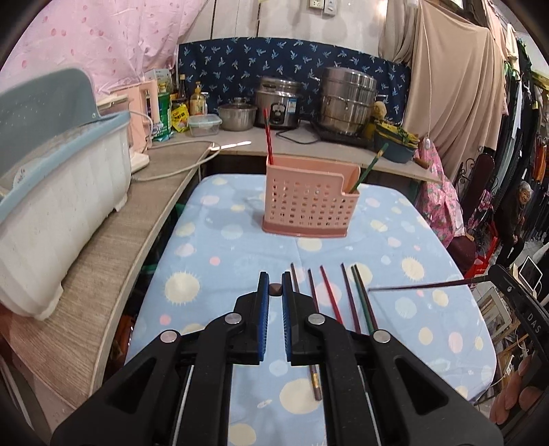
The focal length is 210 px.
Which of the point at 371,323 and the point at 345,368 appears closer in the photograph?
the point at 345,368

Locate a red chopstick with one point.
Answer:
(268, 137)

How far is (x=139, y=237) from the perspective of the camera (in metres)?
0.299

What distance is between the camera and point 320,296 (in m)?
0.325

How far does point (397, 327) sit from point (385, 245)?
7.99 inches

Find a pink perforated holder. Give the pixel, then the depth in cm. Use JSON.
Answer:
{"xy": [309, 202], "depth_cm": 38.9}

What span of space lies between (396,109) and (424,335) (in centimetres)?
125.5

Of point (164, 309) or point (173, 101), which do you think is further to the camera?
point (173, 101)

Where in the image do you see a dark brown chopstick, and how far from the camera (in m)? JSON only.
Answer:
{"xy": [275, 289], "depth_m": 0.124}

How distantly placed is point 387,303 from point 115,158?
0.540m

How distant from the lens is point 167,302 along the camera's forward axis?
285mm

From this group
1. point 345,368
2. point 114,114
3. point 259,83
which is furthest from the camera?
point 259,83

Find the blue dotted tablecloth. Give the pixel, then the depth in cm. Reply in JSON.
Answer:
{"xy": [220, 247], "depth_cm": 39.2}

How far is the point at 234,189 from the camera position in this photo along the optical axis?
56.3 centimetres

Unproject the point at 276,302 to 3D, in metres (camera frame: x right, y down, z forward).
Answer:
(0.002, 0.125, 0.314)

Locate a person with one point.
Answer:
[518, 213]

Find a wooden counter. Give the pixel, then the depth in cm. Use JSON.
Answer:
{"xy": [113, 247], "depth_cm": 27.3}

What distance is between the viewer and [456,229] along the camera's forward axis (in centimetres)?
89.1

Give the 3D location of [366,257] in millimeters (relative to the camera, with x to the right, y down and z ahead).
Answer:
(188, 72, 399)

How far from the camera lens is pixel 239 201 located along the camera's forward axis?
516 mm

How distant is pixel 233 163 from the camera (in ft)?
2.530

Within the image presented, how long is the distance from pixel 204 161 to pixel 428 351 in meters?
0.654

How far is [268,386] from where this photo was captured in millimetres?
208
